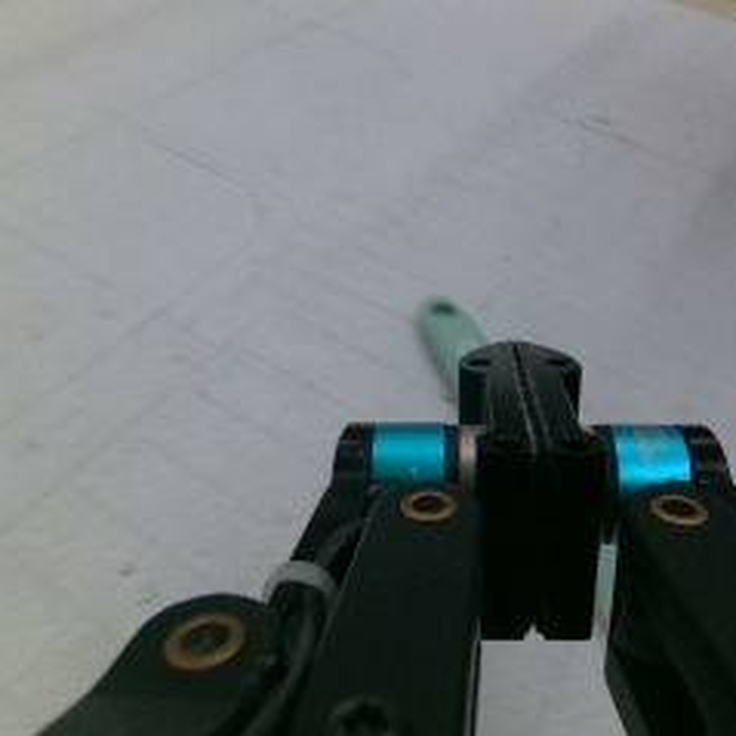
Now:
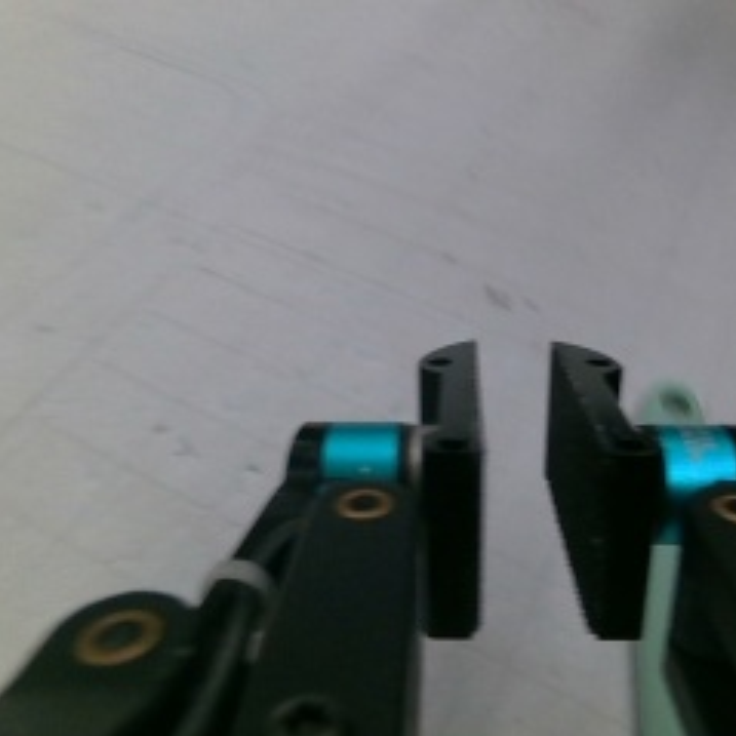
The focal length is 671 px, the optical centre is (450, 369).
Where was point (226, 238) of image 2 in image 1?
[228, 359]
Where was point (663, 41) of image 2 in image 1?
[698, 170]
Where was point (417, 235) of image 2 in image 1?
[421, 370]
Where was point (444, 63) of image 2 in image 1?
[474, 180]
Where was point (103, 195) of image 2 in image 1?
[114, 302]
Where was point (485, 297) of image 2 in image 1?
hidden
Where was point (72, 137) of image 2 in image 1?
[96, 236]
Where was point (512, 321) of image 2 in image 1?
hidden
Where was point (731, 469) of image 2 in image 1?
on the gripper
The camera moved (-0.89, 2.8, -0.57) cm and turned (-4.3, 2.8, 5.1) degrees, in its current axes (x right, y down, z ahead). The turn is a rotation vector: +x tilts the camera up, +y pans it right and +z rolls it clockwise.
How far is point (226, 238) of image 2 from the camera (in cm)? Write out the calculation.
In image 1: (228, 359)
Lens distortion: small
With the camera's turn undone = (228, 359) rotated by (4.3, -2.8, -5.1) degrees = (188, 330)
Parallax in y = 330 - 238 = 92 px
Pixels from centre = 330 - 369 = -39 px
Depth = (focal length * move down - pixels from centre * move ahead) / parallax = (671 * 2.8 - (-39) * (-0.57)) / 92 = (1878.8 - 22.23) / 92 = 1856.57 / 92 = 20.2 cm
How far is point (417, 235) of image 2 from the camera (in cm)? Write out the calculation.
In image 1: (421, 370)
Lens distortion: small
With the camera's turn undone = (421, 370) rotated by (4.3, -2.8, -5.1) degrees = (386, 324)
Parallax in y = 324 - 235 = 89 px
Pixels from centre = 324 - 369 = -45 px
Depth = (focal length * move down - pixels from centre * move ahead) / parallax = (671 * 2.8 - (-45) * (-0.57)) / 89 = (1878.8 - 25.65) / 89 = 1853.15 / 89 = 20.8 cm
